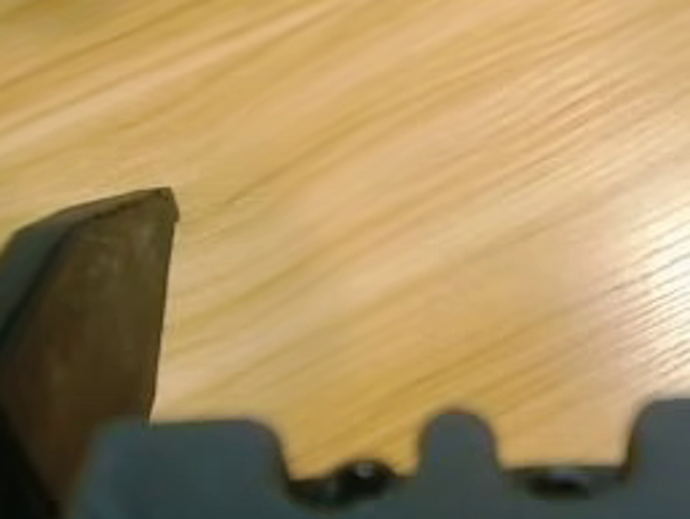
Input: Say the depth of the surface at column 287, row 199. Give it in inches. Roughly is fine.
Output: Roughly 10 in from the viewpoint.
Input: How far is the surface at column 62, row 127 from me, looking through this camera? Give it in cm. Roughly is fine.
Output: Its depth is about 25 cm.
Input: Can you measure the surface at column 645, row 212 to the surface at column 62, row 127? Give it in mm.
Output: Estimated: 182 mm.
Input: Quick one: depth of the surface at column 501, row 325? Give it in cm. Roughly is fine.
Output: Its depth is about 24 cm.
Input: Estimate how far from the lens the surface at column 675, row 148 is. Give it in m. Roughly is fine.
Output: About 0.24 m.
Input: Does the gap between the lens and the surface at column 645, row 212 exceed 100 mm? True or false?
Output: true
